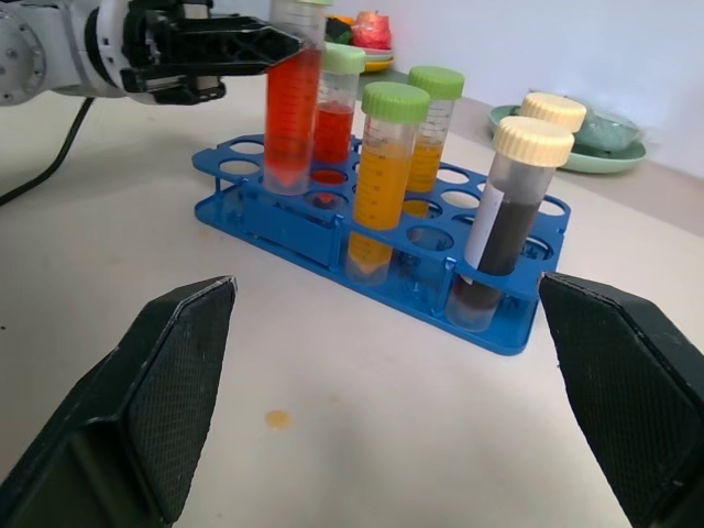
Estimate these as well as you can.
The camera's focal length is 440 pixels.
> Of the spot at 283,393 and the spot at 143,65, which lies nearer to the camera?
The spot at 283,393
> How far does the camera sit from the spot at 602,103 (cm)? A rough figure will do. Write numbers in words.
Fifty-nine centimetres
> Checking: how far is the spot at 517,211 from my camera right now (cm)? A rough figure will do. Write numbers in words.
Twenty-one centimetres
